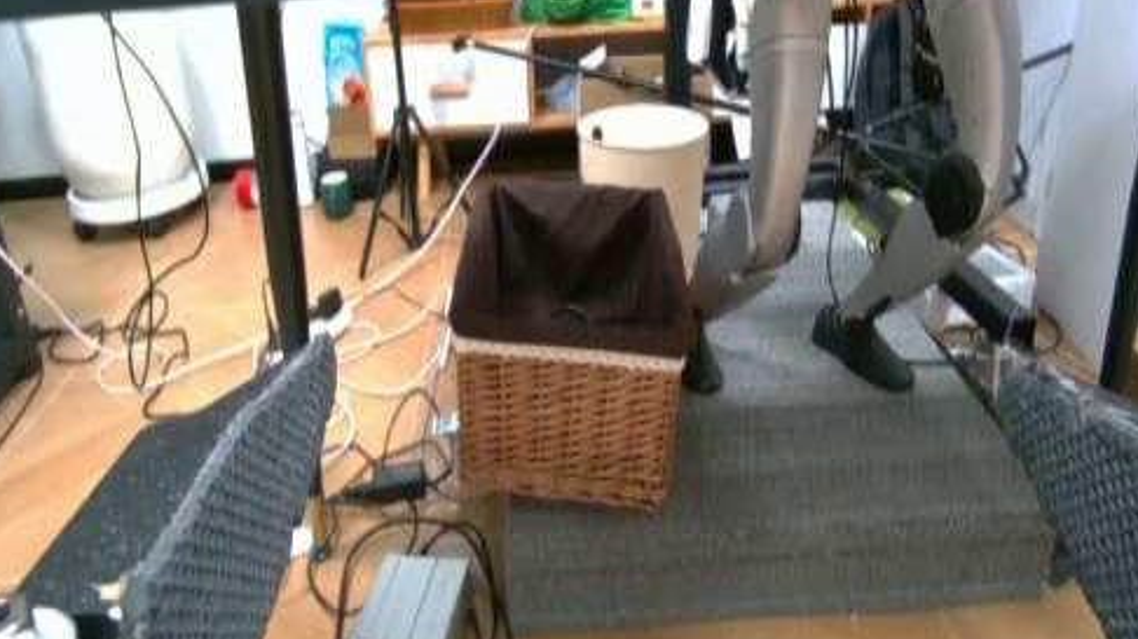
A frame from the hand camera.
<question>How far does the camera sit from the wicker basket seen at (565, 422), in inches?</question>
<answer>Roughly 40.0 inches.</answer>
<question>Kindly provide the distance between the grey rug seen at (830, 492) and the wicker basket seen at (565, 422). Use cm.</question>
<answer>Roughly 39.0 centimetres.</answer>
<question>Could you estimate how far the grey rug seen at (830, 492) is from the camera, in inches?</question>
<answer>Roughly 42.4 inches.</answer>
